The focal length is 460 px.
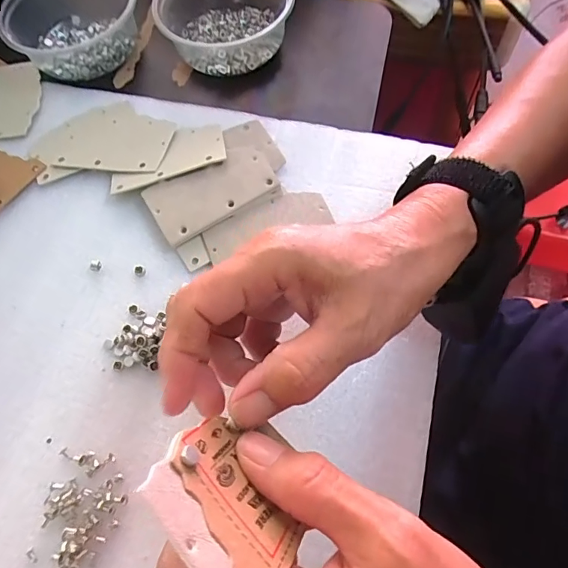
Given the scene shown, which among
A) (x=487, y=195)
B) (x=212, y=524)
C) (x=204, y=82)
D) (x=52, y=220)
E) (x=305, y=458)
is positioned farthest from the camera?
(x=204, y=82)

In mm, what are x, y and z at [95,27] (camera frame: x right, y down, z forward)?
(-167, -228, 410)

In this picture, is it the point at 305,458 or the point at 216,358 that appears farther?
the point at 216,358

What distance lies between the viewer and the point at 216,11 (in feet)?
1.362

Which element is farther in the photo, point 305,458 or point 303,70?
point 303,70

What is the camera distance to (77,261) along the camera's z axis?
12.38 inches

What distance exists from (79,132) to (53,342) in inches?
6.70

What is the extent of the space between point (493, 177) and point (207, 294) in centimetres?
14.5

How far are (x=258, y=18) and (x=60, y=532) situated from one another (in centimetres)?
41.1

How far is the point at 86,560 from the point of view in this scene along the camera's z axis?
0.238 metres

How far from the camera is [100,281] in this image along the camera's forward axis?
30.8 centimetres

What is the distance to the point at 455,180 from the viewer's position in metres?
0.221

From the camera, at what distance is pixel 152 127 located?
357 millimetres

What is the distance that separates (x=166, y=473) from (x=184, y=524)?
0.64 inches

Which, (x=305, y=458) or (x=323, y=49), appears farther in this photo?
(x=323, y=49)

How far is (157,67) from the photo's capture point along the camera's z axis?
0.413m

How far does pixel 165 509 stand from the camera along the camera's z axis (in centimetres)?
13.5

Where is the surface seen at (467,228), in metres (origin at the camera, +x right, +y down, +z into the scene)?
(0.085, -0.026, 0.214)

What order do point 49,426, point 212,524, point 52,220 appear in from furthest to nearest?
point 52,220 → point 49,426 → point 212,524

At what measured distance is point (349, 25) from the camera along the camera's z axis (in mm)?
413

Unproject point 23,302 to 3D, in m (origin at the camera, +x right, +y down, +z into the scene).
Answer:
(-0.172, 0.012, 0.306)

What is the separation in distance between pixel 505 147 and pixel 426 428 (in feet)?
0.509

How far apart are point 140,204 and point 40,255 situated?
0.077 meters
